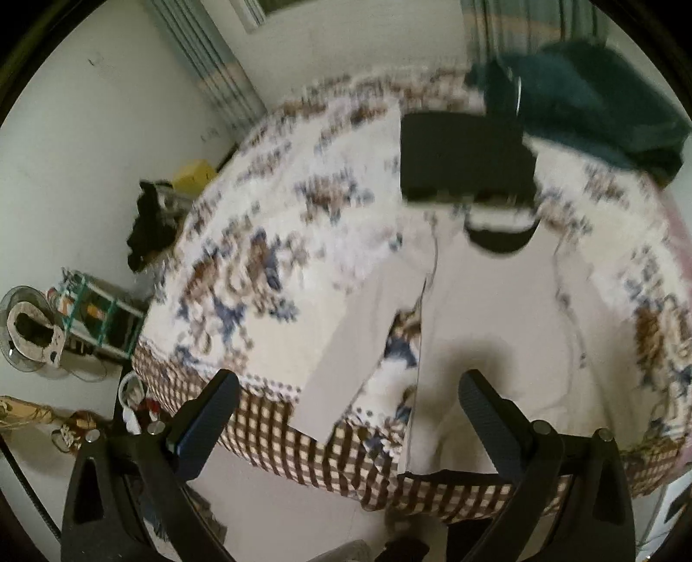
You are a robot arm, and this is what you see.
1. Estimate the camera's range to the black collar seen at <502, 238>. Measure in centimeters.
Depth: 45.9 cm.
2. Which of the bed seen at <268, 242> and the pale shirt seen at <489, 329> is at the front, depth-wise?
Closer: the pale shirt
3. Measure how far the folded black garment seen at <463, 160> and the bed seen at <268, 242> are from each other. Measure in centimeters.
46.8 cm or so.
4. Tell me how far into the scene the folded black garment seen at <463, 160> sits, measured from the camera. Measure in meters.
I'd estimate 0.436 m.
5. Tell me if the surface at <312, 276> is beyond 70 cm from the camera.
No
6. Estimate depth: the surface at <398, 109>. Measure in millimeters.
Around 728 mm.
